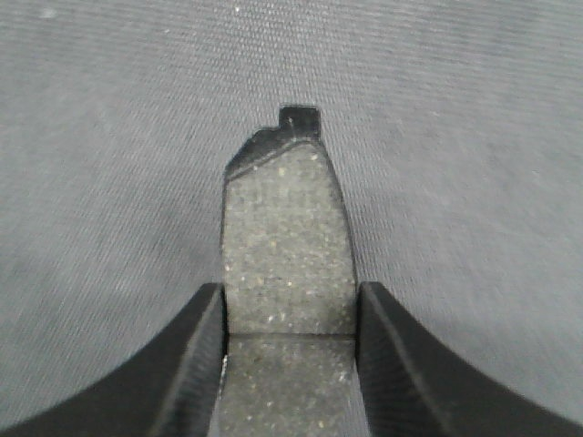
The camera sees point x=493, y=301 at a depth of 18 centimeters.
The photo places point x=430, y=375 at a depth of 8 centimeters.
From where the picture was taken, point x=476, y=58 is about 18 centimeters away.
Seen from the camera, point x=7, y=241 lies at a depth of 17 centimeters.
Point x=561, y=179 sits 18 centimeters from the camera.
